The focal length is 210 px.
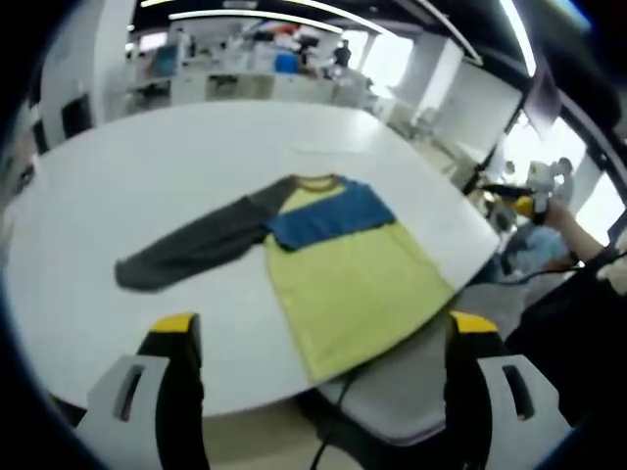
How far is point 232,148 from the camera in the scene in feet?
1.839

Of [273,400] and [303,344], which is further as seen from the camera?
[303,344]

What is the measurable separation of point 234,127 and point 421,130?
3694mm

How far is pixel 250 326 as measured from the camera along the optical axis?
0.271 m

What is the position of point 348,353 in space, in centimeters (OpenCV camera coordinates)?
(4.2, 19.2, 27.9)

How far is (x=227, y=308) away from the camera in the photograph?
27.8 centimetres

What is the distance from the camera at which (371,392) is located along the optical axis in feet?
0.786

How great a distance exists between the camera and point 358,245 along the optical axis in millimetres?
436

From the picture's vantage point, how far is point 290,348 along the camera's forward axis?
0.873 feet

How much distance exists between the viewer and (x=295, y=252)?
0.381m

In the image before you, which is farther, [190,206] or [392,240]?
[392,240]

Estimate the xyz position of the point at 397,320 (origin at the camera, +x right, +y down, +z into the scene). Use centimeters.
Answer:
(13.9, 16.6, 33.7)

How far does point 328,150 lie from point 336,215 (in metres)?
0.332

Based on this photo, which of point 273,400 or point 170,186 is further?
point 170,186

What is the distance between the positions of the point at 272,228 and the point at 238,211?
0.088 metres

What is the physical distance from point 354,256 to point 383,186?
0.318m

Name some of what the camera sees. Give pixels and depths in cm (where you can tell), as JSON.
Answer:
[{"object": "blue band", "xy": [333, 215]}, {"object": "dark cable", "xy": [333, 411]}, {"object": "long-sleeved shirt", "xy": [353, 284], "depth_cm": 36.8}, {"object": "white round table", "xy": [147, 157]}, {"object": "grey chair seat", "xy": [411, 392], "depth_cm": 24.2}]

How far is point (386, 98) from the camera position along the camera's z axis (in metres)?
2.517
